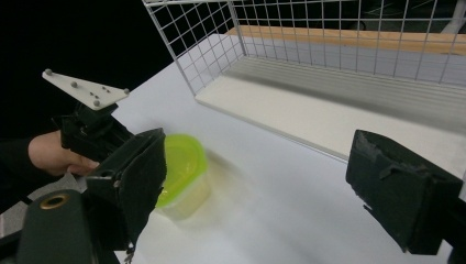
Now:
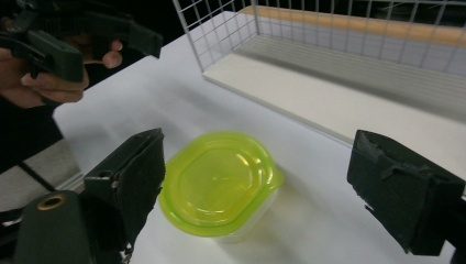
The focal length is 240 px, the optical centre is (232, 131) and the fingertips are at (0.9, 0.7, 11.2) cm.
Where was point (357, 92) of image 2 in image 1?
[337, 105]
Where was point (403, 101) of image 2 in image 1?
[380, 111]
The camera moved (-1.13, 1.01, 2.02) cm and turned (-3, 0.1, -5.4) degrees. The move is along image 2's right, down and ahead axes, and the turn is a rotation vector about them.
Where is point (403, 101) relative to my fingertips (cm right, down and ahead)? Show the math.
Match in image 1: (380, 111)
Lens distortion: small
With the camera's turn undone = (380, 111) rotated by (3, -0.1, 5.4) degrees = (382, 112)
Shift in x = 382 - 403 = -21 px
Pixels from centre = 382 - 232 = 150 px
Depth = (focal length · move right - pixels from centre · move ahead) / shift = (240 · (-1.13) - 150 · 2.02) / (-21) = (-271.2 - 303) / (-21) = -574.2 / (-21) = 27.3 cm
Right of the camera ≈ 19.7 cm
Down from the camera ≈ -3.4 cm
From the fingertips = (right, down, depth) - fingertips = (19.7, -3.4, 27.3) - (0.9, 0.7, 11.2) = (18.8, -4.1, 16.1) cm
Between the fingers? no
